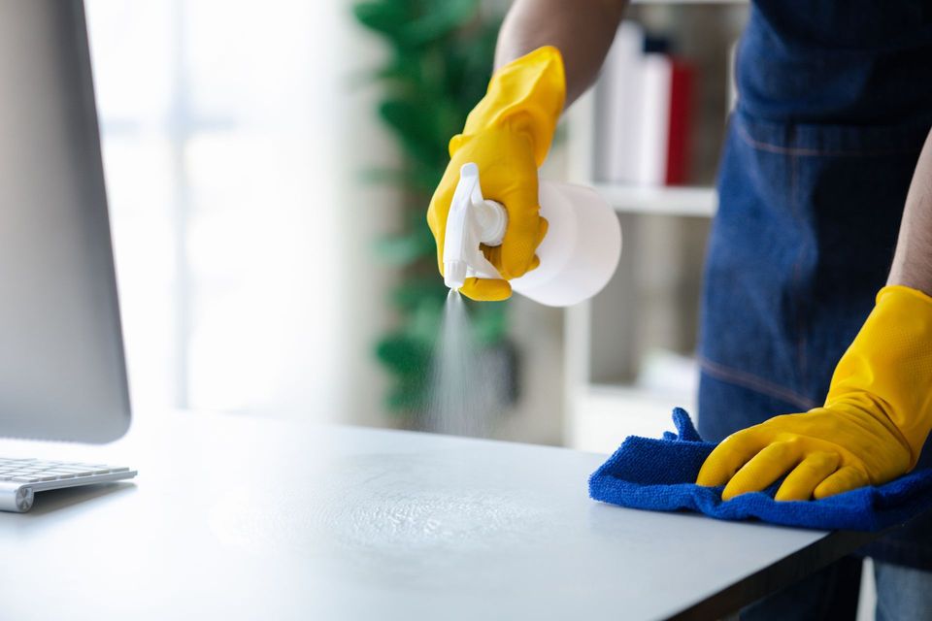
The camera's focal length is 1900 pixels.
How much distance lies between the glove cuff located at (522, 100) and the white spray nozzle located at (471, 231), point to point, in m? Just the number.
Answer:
0.19
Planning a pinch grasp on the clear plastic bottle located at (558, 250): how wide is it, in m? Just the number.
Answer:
0.10
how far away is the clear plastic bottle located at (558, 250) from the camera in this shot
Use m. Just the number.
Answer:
1.67
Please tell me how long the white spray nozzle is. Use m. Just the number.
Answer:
0.10
